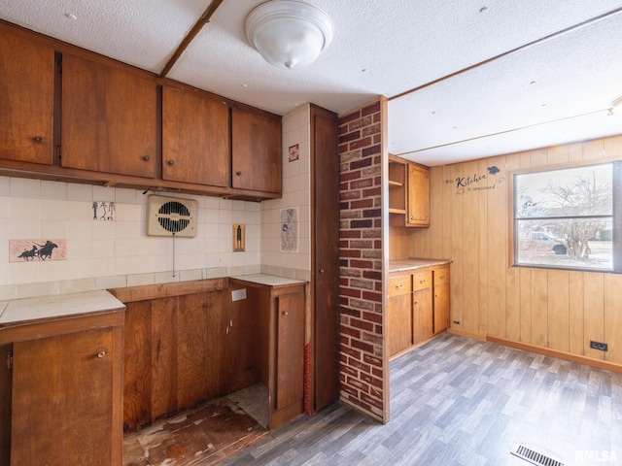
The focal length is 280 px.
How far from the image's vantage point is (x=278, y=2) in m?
1.19

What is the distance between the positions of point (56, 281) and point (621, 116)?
14.1ft

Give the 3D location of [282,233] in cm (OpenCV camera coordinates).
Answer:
(-24, 0, 234)

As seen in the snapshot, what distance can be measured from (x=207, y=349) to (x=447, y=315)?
3.14 m

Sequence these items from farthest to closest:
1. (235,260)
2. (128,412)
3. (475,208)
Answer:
1. (475,208)
2. (235,260)
3. (128,412)

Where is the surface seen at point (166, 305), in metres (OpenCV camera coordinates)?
(-1.04, 0.52, 2.04)

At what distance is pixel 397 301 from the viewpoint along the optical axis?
3086 millimetres

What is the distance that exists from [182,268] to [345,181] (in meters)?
1.44

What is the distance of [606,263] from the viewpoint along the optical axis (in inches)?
113

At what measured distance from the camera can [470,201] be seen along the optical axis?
12.1ft

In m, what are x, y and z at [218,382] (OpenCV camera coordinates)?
(-0.75, 1.21, 2.29)

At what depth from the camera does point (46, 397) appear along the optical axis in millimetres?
1220

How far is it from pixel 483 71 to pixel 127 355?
114 inches

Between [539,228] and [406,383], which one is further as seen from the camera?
[539,228]

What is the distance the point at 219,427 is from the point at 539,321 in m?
3.46

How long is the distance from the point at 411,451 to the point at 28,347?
207 centimetres

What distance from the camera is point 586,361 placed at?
9.51 ft

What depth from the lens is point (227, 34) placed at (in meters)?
1.39

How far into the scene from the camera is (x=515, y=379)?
2617mm

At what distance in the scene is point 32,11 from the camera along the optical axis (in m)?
1.25

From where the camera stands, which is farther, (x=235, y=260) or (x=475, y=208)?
(x=475, y=208)

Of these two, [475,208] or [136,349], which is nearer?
[136,349]

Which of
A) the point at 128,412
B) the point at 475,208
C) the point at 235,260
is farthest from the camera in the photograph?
the point at 475,208
